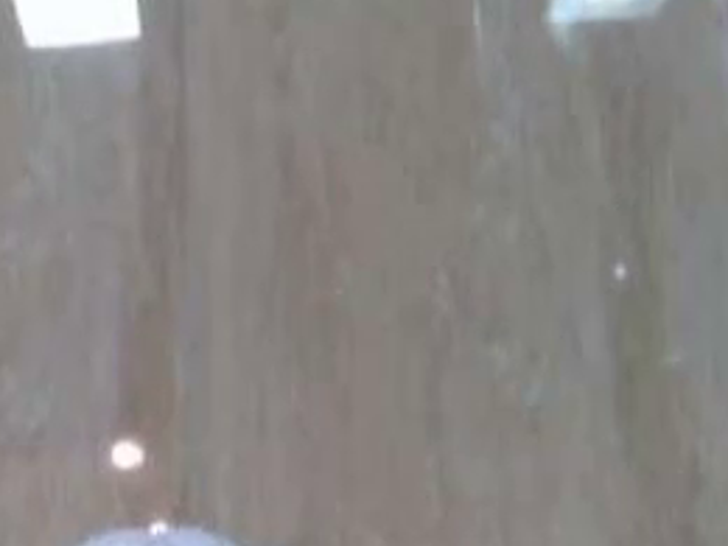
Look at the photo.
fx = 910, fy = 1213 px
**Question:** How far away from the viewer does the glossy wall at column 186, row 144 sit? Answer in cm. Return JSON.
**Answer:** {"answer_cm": 37.5}

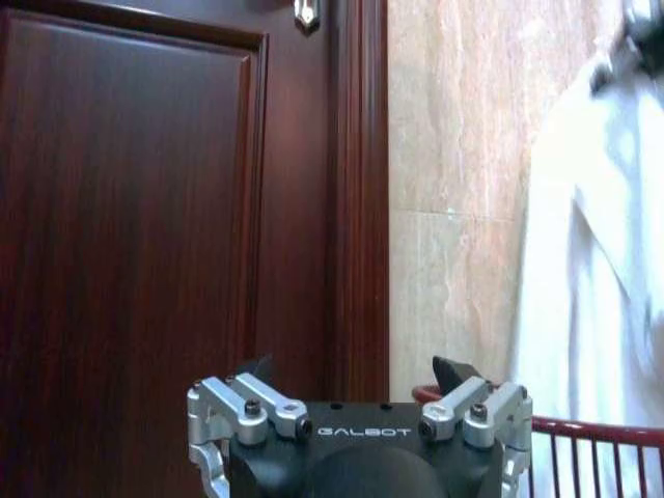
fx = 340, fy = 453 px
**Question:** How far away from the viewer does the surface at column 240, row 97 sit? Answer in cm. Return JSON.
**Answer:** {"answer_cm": 58.0}

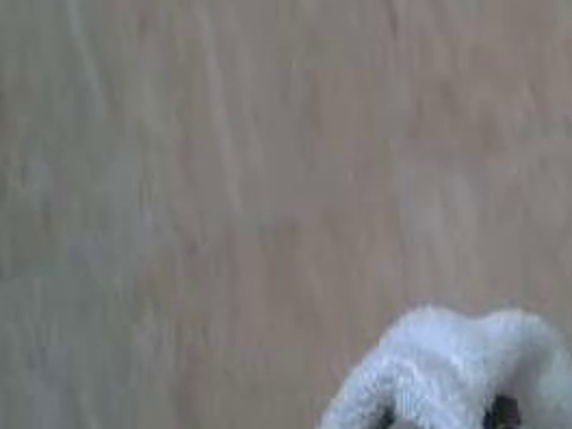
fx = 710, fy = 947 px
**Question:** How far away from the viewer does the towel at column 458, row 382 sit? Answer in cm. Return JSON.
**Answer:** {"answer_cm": 16.7}

